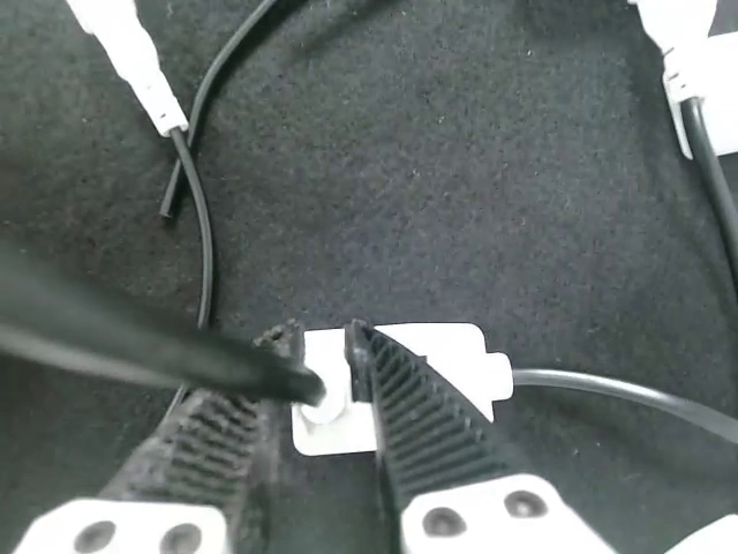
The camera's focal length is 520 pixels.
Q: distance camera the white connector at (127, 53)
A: I'd say 0.125 m.
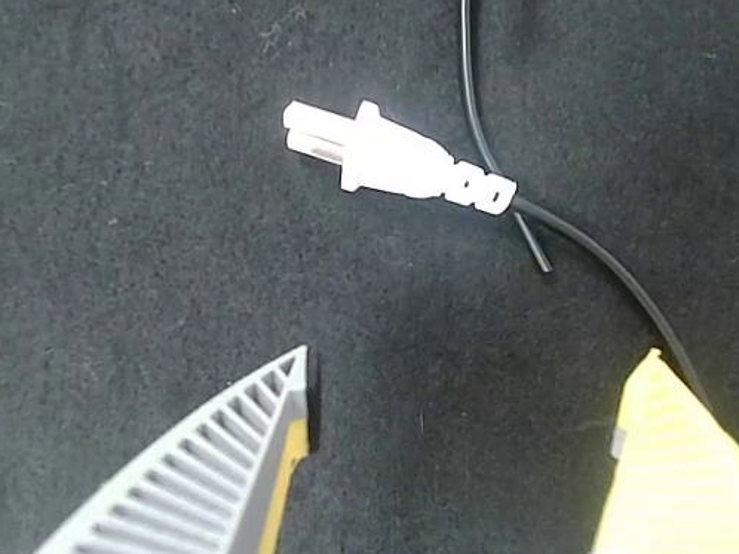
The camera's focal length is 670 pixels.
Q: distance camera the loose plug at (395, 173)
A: I'd say 0.153 m.
